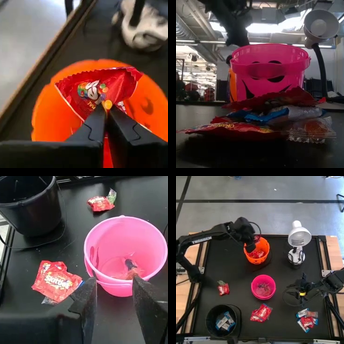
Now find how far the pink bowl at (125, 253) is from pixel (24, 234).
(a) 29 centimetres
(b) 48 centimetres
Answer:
a
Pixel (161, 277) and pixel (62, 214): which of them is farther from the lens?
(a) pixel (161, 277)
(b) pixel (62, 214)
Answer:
b
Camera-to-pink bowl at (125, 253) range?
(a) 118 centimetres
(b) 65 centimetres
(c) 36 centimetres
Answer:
c
